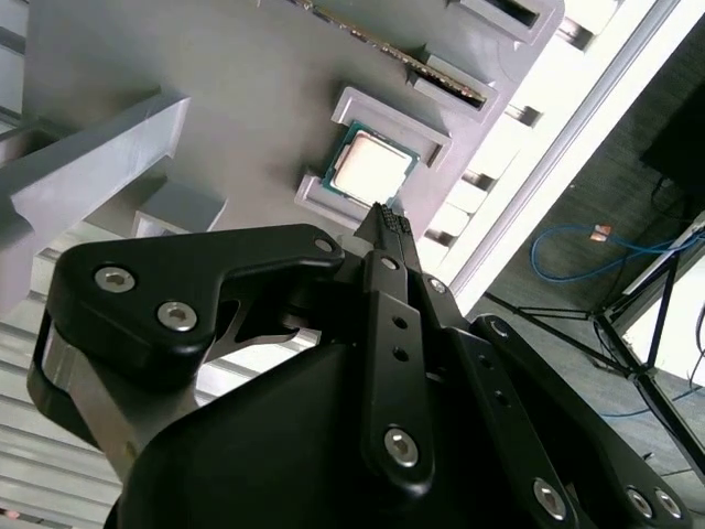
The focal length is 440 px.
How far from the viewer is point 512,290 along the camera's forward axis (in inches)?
52.51

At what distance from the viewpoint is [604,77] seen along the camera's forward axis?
0.211 metres

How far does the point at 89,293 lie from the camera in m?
0.071

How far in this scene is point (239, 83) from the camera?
211mm

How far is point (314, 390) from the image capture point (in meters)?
0.077

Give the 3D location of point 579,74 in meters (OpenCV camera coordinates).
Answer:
(0.111, -0.091, 0.210)

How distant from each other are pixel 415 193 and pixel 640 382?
3.375 ft

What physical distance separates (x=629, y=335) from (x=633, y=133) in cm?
54.7

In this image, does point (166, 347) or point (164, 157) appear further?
point (164, 157)

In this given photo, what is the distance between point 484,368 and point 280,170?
171mm

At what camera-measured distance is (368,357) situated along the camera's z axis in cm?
8.1

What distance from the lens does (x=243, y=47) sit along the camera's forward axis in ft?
0.664

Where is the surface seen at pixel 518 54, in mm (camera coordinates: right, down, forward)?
(77, -96, 200)

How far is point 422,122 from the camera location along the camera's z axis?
20.9cm

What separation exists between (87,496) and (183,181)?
1.192ft

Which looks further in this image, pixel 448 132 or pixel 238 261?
pixel 448 132

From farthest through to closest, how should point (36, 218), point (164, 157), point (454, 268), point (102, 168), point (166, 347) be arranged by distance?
1. point (454, 268)
2. point (164, 157)
3. point (102, 168)
4. point (36, 218)
5. point (166, 347)

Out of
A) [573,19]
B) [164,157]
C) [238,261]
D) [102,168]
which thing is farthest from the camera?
[164,157]

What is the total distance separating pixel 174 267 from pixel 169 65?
0.537 feet

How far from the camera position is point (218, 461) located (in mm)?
59

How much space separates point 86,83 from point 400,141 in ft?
0.517

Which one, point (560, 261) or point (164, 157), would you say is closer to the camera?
point (164, 157)

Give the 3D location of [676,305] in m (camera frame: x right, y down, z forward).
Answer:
(0.870, 0.120, 1.152)
